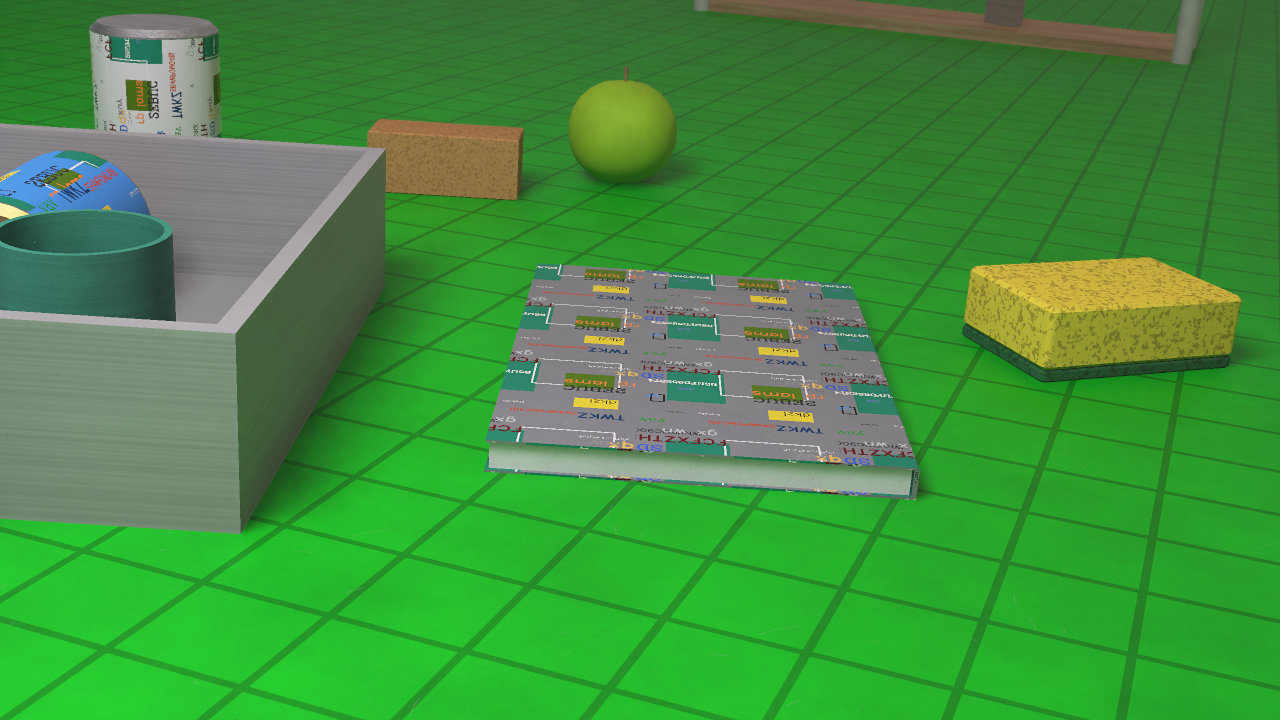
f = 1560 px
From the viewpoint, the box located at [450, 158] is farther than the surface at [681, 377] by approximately 0.33 meters.
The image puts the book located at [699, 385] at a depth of 0.68 meters.
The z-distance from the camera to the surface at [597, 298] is 0.79 meters.
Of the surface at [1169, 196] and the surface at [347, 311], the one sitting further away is the surface at [1169, 196].
